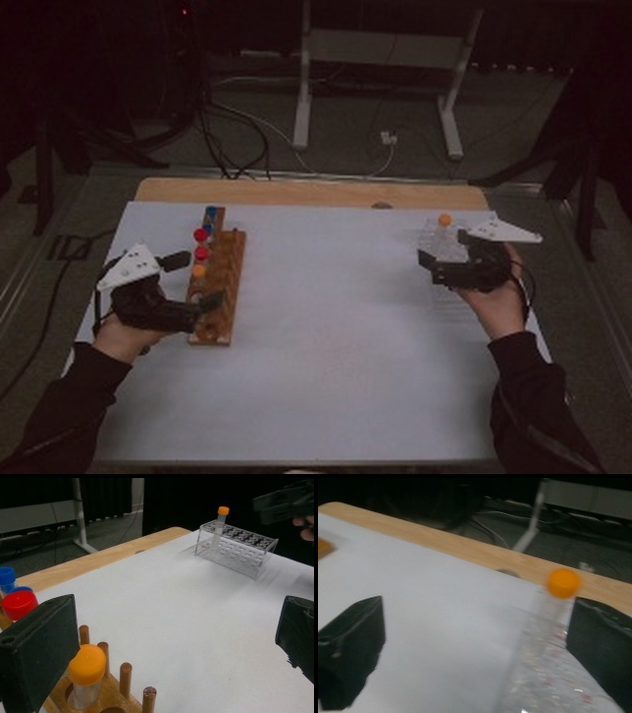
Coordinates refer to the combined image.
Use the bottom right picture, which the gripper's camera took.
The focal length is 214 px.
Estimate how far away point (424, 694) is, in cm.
20.5
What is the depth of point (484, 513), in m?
1.909
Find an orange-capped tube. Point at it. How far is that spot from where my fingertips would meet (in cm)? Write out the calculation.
Where the fingertips would meet: at (470, 607), depth ≈ 11.2 cm
Orange-capped tube: at (563, 582), depth ≈ 13.9 cm
Ahead = object depth - fingertip depth = 13.9 - 11.2 = 2.7 cm
Right of the fingertips ≈ 6.3 cm
Down from the fingertips ≈ -1.5 cm
Straight-line distance = √(ahead² + right² + down²) = √(2.7² + 6.3² + (-1.5)²) = 7.0 cm
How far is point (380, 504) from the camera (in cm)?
153.7
